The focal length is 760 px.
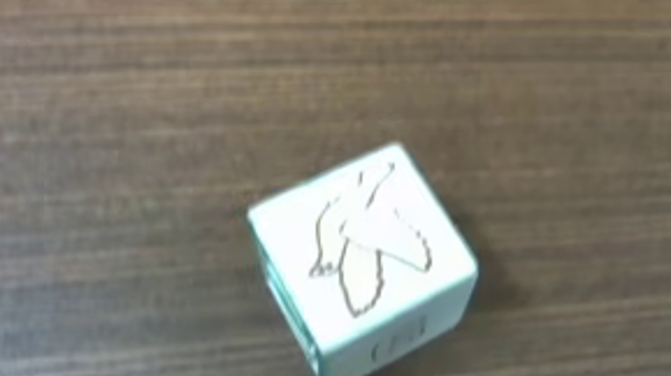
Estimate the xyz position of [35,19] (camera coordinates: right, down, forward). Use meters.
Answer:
(-0.070, -0.040, 0.199)

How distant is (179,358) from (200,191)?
0.038 meters

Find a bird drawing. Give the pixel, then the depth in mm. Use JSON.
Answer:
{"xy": [365, 263], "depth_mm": 132}

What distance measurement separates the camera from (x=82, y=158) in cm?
18.0

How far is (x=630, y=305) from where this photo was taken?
6.25 inches

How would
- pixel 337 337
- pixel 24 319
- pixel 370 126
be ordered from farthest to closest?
pixel 370 126, pixel 24 319, pixel 337 337

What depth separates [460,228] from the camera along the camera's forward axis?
16.9 cm

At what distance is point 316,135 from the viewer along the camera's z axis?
182mm

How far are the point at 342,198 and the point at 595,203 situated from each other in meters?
0.068

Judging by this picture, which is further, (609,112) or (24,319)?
(609,112)

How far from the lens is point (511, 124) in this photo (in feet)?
0.598

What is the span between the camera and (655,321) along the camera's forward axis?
0.157 meters

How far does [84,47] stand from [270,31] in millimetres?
43

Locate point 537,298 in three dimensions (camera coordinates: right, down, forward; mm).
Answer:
(44, 24, 160)

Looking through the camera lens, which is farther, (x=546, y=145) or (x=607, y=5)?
(x=607, y=5)

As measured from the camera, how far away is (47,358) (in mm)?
158

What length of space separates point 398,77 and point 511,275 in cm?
5.8

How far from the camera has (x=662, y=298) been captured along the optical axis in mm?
159
